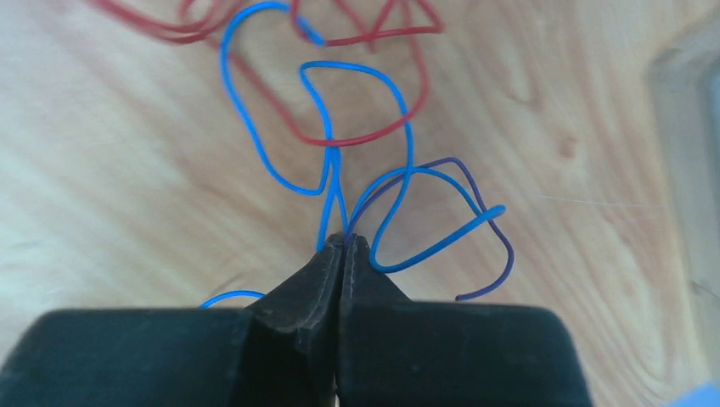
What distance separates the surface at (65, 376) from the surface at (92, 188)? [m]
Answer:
Around 0.115 m.
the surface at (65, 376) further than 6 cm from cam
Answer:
No.
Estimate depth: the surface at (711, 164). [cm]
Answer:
Around 14.5 cm.
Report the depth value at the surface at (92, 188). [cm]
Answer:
Around 12.3 cm.
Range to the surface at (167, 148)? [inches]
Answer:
Around 4.8 in.
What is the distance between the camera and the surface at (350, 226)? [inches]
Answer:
Around 5.9 in.
